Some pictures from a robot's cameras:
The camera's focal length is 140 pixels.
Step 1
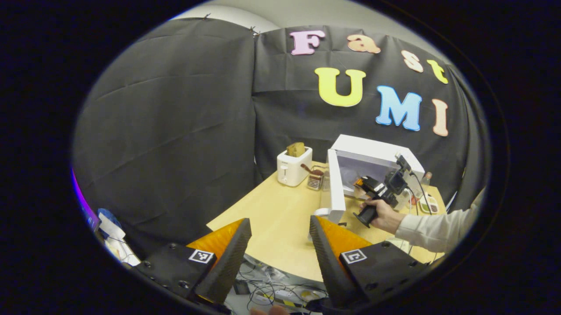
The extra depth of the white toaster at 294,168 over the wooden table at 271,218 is 15 centimetres.
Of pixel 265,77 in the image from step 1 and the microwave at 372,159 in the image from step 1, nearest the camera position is the microwave at 372,159 in the image from step 1.
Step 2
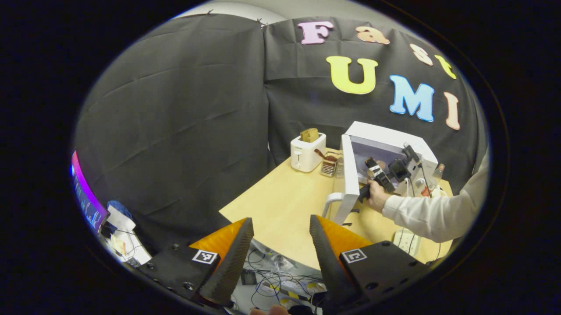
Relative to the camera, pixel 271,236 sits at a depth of 41 centimetres.
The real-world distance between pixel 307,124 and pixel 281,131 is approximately 23 centimetres.
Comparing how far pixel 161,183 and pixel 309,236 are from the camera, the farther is pixel 161,183.
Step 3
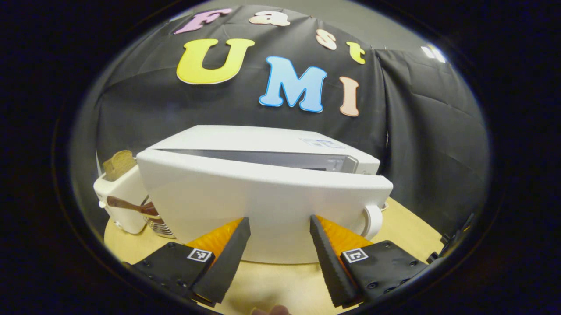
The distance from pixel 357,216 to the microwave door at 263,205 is 12 centimetres.
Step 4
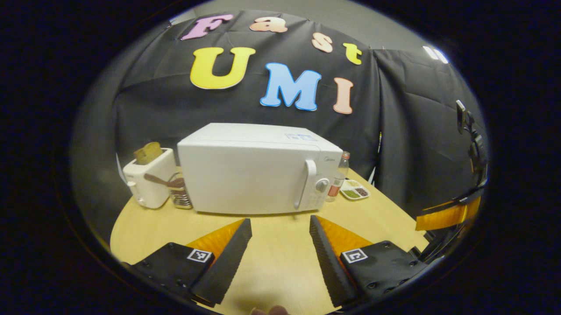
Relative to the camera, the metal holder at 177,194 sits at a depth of 33 centimetres.
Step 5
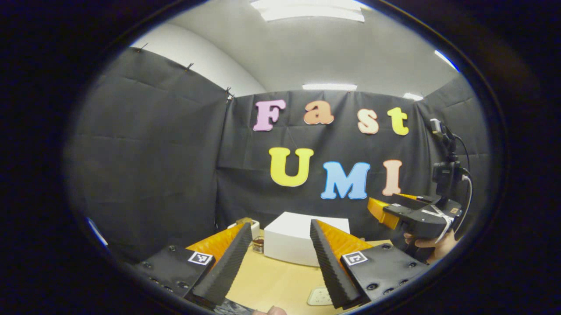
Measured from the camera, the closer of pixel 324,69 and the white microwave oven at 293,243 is the white microwave oven at 293,243.
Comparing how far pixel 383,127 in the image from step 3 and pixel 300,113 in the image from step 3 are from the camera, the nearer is pixel 300,113 in the image from step 3.
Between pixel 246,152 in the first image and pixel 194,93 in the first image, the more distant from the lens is pixel 246,152 in the first image.
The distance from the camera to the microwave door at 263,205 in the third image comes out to 14 centimetres.
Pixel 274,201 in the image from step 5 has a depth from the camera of 107 centimetres.
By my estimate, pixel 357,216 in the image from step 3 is 15 centimetres from the camera.
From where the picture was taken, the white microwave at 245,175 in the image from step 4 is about 34 centimetres away.
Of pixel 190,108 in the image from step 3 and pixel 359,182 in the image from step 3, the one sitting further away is pixel 190,108 in the image from step 3.
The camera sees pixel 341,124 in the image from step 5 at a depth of 102 centimetres.
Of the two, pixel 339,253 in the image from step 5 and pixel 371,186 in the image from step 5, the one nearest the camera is pixel 339,253 in the image from step 5.
